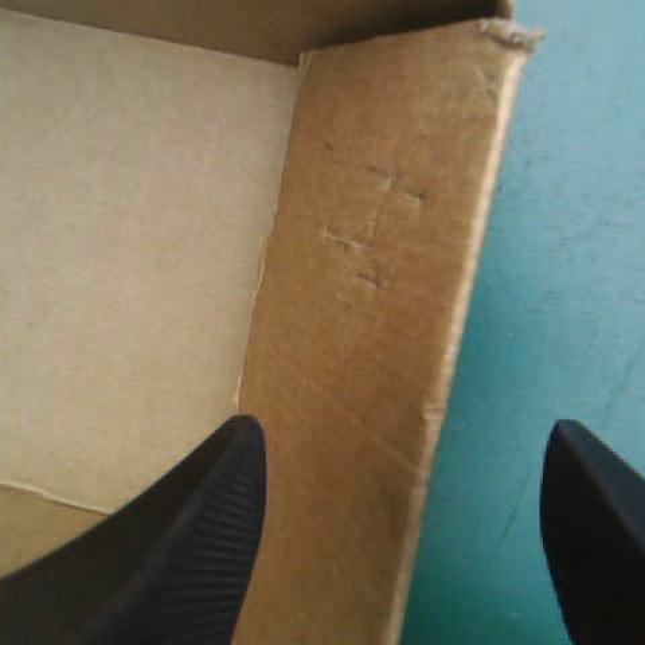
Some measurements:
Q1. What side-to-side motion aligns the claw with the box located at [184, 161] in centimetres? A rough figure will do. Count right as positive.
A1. -8

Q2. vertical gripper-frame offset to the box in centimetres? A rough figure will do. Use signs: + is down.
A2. -3

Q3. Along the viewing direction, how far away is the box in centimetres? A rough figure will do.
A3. 24

